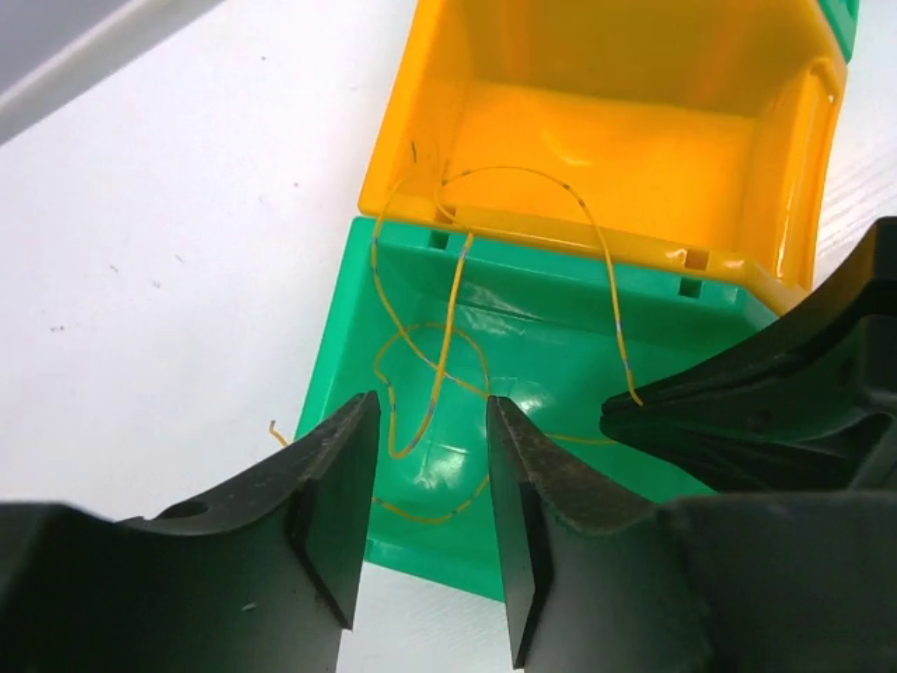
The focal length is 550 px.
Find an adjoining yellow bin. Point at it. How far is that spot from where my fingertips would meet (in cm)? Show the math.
Where the fingertips would meet: at (430, 404), depth ≈ 14.9 cm
Adjoining yellow bin: at (687, 112), depth ≈ 26.9 cm
Forward = object depth - fingertip depth = 26.9 - 14.9 = 12.0 cm
Right of the fingertips ≈ 12.2 cm
Down from the fingertips ≈ -13.1 cm
Straight-line distance = sqrt(forward^2 + right^2 + down^2) = sqrt(12.0^2 + 12.2^2 + (-13.1)^2) = 21.6 cm
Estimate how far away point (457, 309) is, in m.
0.27
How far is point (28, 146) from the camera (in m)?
0.33
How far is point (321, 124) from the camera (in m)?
0.30
